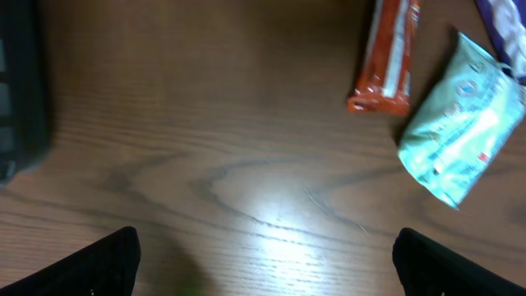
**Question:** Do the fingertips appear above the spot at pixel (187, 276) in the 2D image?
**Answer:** Yes.

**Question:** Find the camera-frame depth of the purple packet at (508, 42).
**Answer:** 20.9 cm.

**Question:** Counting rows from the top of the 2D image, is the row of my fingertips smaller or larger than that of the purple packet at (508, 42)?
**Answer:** Larger.

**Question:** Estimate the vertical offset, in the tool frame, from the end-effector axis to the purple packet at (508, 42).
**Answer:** Up 5.6 cm.

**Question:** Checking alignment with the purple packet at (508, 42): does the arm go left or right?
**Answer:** Right.

